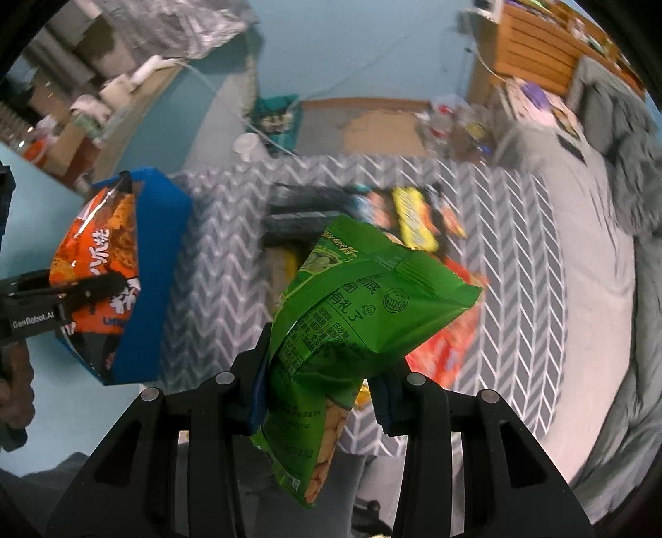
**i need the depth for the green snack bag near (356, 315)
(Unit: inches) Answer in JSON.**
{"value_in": 2.9}

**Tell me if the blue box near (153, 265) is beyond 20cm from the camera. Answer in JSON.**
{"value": true}

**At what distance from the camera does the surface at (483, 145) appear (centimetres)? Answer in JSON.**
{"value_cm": 81.6}

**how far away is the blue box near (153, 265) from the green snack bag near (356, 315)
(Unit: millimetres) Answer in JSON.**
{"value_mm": 341}

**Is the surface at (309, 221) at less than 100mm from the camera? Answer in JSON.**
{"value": false}

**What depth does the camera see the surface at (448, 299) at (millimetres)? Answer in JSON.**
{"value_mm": 70}

